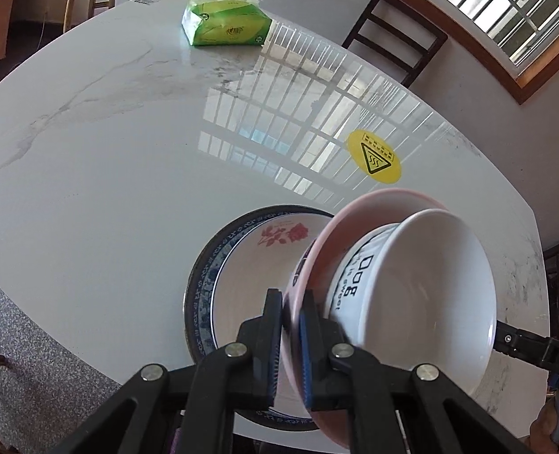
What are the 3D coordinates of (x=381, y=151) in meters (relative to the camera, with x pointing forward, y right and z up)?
(0.387, 0.156, 0.116)

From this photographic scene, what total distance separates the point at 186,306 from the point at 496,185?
28.96 inches

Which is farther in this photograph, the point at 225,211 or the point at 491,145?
the point at 491,145

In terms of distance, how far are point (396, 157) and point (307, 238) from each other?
25.1 centimetres

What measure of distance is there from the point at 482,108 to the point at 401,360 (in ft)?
4.346

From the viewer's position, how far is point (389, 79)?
20.92 inches

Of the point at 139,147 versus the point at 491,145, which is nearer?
the point at 139,147

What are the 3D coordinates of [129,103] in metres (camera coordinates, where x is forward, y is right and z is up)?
(0.274, -0.187, 0.151)

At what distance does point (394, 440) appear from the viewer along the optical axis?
0.042m

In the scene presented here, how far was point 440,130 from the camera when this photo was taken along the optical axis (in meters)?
0.516

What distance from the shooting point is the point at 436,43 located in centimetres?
76.8

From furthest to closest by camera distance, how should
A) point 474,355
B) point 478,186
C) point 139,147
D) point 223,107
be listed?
point 478,186 > point 223,107 > point 139,147 > point 474,355

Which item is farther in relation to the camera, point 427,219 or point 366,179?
point 366,179

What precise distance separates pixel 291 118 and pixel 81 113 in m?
0.278

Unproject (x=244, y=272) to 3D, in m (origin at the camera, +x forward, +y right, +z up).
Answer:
(0.211, -0.028, -0.035)

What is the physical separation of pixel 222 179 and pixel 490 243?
0.490 metres

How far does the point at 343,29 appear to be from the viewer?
2.897 feet

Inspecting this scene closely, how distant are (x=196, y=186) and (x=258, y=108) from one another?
0.148 m

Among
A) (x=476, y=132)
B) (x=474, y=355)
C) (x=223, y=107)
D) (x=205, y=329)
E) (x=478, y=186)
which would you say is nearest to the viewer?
(x=474, y=355)

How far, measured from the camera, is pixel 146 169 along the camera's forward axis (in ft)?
0.817

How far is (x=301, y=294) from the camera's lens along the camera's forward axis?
4.28 inches

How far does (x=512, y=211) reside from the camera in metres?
0.519

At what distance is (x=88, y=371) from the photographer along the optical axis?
47.7cm
